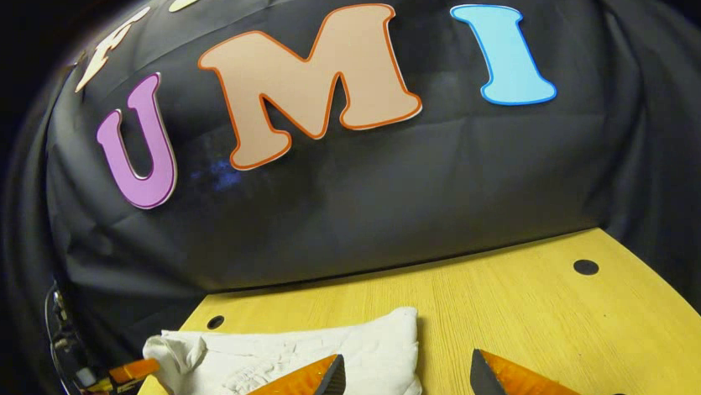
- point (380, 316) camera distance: 45.0 cm.
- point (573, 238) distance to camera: 48.1 cm.
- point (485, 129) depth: 42.6 cm.
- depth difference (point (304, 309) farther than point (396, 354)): 22.7 cm.
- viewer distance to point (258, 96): 44.2 cm.
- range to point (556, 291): 35.4 cm.
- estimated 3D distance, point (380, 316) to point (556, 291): 34.0 cm.
